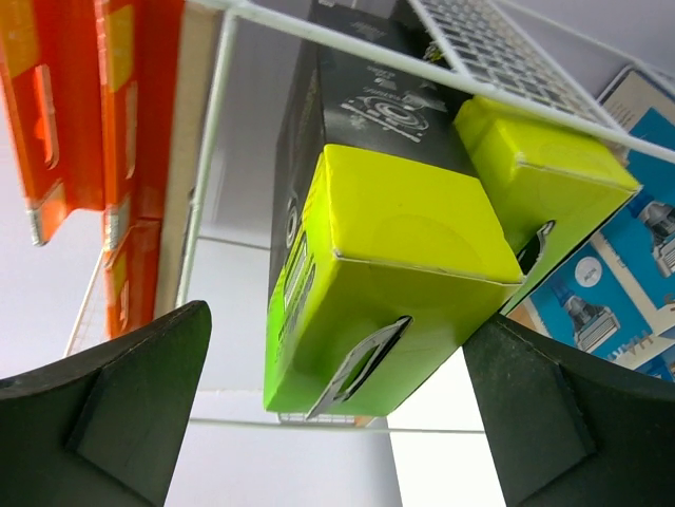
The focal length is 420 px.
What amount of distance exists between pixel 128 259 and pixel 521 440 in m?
0.17

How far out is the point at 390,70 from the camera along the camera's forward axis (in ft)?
0.57

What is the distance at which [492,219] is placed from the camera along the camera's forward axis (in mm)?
119

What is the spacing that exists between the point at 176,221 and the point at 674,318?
0.33m

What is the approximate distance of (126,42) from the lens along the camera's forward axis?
0.379 ft

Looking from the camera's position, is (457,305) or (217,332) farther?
(217,332)

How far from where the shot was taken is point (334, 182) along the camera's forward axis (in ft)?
0.36

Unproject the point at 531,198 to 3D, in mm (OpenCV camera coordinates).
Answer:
(67, -18, 141)

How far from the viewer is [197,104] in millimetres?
132

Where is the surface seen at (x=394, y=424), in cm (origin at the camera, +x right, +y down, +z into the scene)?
(11.2, 32.1, 77.4)

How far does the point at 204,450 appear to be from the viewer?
2.284 feet

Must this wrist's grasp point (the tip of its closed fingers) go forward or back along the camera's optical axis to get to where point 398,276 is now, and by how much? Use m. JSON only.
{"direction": "back", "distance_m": 0.049}

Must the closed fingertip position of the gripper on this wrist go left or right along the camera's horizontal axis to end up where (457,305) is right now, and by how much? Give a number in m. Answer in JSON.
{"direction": "right", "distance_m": 0.036}

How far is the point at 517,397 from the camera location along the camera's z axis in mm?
100

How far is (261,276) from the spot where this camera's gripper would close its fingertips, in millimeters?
380

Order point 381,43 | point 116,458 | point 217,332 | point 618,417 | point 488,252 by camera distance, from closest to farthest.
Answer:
point 618,417
point 116,458
point 488,252
point 381,43
point 217,332

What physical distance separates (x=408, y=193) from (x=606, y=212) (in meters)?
0.09

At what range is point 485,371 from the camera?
0.12 metres

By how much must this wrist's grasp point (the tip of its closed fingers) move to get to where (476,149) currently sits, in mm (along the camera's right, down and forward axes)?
(55, -57, 4)

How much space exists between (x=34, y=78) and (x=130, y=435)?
0.345 ft

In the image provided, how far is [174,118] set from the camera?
135 mm

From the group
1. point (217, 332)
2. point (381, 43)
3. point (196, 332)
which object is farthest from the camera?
point (217, 332)

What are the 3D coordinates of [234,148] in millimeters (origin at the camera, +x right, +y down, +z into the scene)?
(-90, -92, 371)

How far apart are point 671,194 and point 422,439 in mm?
530

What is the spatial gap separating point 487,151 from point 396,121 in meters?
0.03

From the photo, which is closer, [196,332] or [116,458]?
[116,458]

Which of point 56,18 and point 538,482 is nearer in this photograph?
point 538,482
